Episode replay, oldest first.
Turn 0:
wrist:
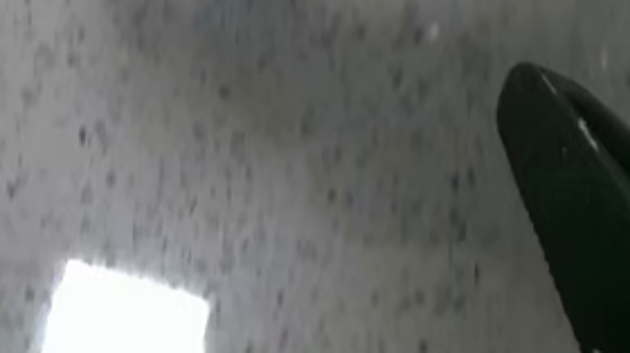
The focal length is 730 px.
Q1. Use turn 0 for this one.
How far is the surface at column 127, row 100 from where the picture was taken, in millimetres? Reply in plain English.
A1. The surface at column 127, row 100 is at a depth of 192 millimeters.

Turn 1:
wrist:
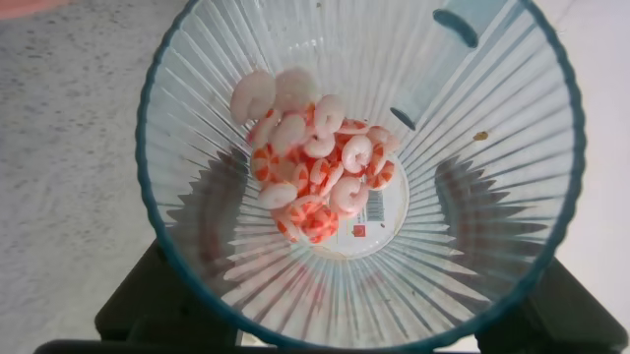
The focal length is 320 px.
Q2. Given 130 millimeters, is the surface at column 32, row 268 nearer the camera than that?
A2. No

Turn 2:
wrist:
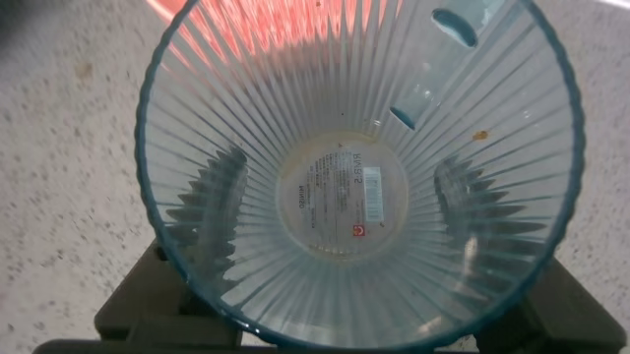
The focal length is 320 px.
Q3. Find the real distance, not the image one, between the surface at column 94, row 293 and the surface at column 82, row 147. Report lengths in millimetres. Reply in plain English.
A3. The real-world distance between the surface at column 94, row 293 and the surface at column 82, row 147 is approximately 94 millimeters.

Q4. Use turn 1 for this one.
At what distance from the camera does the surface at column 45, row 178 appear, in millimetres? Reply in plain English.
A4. The camera's distance to the surface at column 45, row 178 comes out to 238 millimeters.

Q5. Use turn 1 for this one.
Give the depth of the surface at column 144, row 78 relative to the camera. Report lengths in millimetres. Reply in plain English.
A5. The depth at the surface at column 144, row 78 is 266 millimeters.

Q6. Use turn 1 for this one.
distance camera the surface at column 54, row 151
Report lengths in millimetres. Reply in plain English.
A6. The camera sees the surface at column 54, row 151 at a depth of 232 millimeters.

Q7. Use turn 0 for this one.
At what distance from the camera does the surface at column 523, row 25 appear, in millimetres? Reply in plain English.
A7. The depth of the surface at column 523, row 25 is 198 millimeters.

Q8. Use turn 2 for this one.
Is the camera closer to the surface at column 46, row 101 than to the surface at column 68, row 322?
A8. No

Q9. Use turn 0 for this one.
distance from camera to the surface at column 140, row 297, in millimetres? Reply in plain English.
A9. Along the camera's viewing axis, the surface at column 140, row 297 is 198 millimeters out.

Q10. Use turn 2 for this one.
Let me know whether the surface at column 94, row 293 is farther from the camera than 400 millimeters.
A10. No

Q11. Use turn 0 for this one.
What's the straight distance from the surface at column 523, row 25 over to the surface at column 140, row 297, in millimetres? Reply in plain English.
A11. The surface at column 140, row 297 lies at a distance from the surface at column 523, row 25 of about 124 millimeters.

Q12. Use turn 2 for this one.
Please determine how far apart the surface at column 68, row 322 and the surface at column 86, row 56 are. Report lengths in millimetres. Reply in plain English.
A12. The direct distance between the surface at column 68, row 322 and the surface at column 86, row 56 works out to 176 millimeters.

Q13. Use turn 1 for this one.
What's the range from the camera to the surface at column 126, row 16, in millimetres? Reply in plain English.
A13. The surface at column 126, row 16 has a depth from the camera of 223 millimeters.

